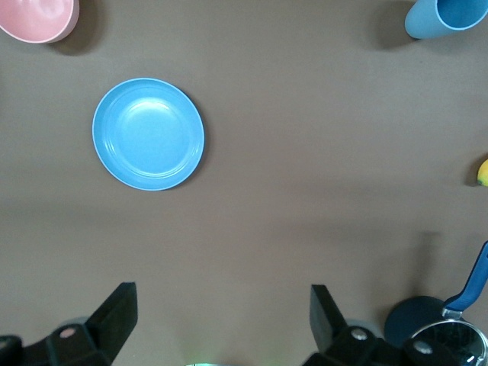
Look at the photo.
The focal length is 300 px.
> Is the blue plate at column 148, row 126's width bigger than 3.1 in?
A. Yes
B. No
A.
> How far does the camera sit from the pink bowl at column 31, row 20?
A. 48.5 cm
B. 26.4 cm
A.
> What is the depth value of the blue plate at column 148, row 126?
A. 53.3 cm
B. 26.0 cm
A.
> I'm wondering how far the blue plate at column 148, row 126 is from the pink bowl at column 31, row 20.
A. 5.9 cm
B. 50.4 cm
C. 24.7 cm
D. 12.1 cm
C.
